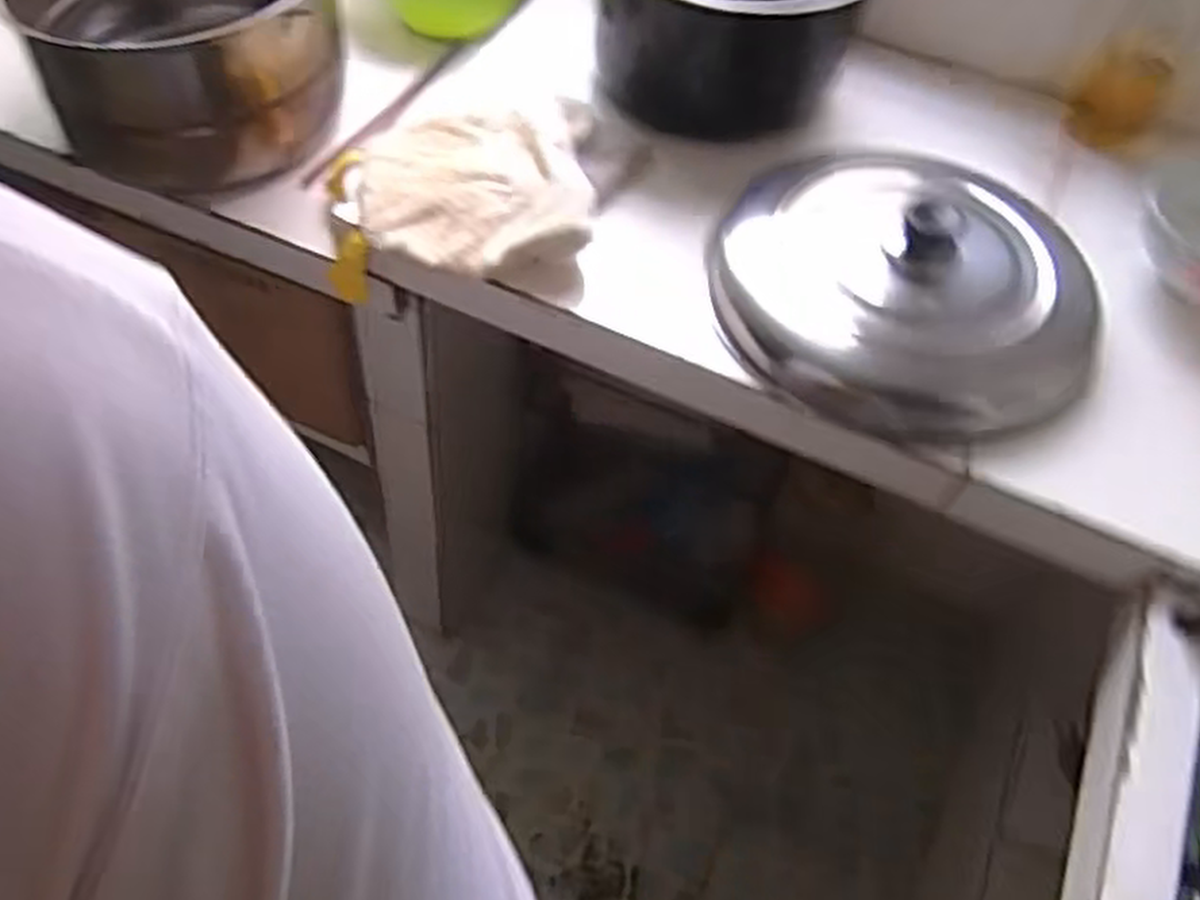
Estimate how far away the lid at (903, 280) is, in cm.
70.9
